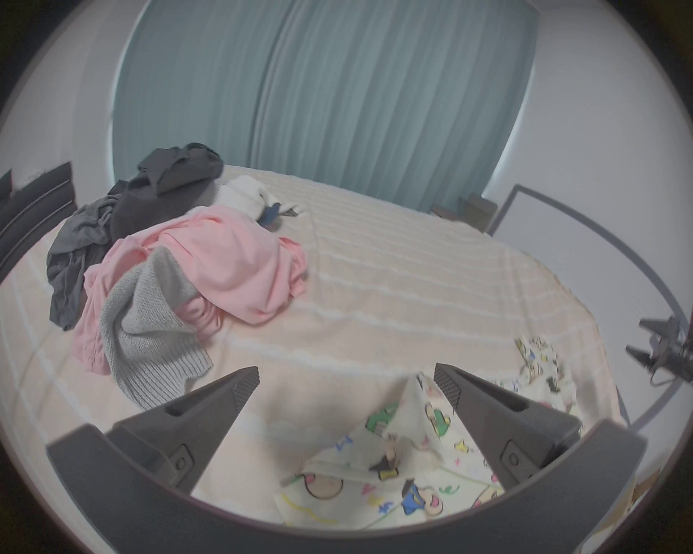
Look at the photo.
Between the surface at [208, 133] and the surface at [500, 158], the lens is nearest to the surface at [208, 133].
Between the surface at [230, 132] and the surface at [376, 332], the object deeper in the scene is the surface at [230, 132].
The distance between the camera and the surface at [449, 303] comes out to 351 millimeters.
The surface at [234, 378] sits 72 millimeters from the camera.
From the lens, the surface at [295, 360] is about 186 millimeters away.
